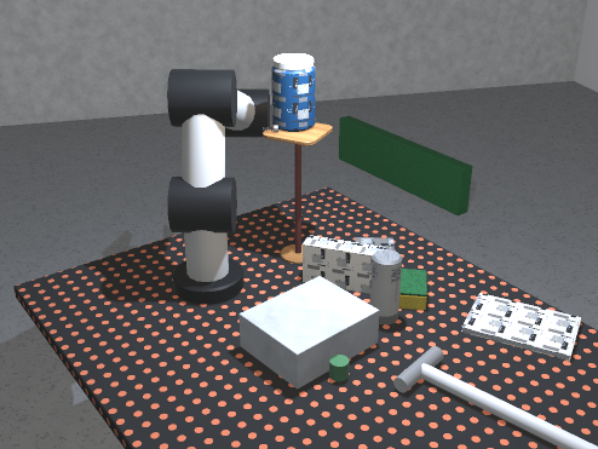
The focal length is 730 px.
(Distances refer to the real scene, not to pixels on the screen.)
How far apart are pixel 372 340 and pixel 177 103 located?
54.8cm

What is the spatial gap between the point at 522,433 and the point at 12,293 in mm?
2135

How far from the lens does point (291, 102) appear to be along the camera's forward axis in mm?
1400

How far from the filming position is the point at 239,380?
1207 mm

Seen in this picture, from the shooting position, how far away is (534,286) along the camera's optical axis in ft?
9.025

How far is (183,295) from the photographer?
141.1cm

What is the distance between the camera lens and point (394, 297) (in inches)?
51.84

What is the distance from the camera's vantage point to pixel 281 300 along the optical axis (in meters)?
1.292

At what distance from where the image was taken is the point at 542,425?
1.078 m

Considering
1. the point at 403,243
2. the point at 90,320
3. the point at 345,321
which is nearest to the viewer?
the point at 345,321

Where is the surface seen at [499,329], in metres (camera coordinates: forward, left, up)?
(1.314, -0.359, -0.189)

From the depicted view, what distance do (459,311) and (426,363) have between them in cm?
20.9

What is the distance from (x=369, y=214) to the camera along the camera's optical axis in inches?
68.82

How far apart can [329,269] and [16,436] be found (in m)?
1.166

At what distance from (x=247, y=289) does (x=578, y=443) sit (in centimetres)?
67.0

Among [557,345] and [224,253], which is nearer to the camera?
[557,345]

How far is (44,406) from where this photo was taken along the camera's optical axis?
2170 millimetres

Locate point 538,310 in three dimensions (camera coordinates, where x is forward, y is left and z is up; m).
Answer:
(1.368, -0.446, -0.160)

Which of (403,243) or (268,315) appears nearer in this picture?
(268,315)

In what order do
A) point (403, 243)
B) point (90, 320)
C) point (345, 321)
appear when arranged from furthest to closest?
point (403, 243) > point (90, 320) > point (345, 321)

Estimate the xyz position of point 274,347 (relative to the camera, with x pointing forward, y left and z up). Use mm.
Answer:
(1203, 41, -202)

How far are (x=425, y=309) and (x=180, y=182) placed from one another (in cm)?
51.6
